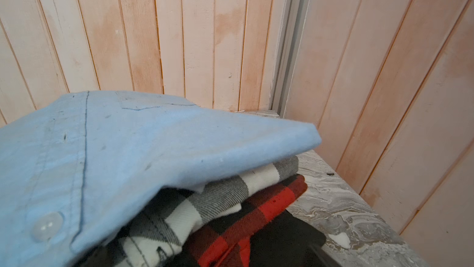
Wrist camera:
Is there a folded light-blue shirt in view? Write 1 for yes and 0 for no. -> 1
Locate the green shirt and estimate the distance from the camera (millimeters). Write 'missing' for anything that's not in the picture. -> missing
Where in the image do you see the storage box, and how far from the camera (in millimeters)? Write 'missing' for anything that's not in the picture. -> missing
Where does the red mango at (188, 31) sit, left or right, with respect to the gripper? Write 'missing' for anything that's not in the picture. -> missing
